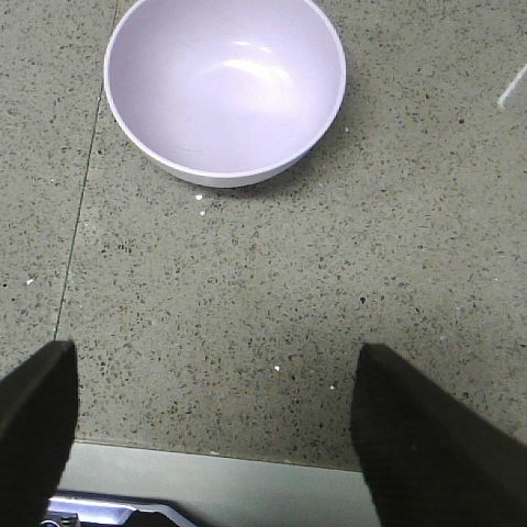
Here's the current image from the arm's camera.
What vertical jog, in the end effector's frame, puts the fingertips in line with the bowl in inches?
1.6 up

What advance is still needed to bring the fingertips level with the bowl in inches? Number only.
10.3

